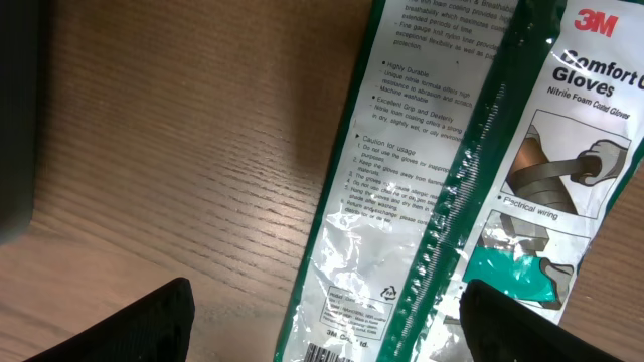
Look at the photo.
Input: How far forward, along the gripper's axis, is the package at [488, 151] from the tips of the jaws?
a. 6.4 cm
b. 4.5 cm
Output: a
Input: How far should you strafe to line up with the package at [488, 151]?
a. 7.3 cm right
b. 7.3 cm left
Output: a
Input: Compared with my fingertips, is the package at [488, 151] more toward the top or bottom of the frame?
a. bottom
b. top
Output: b
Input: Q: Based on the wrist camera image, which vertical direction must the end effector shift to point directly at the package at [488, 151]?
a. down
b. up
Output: b
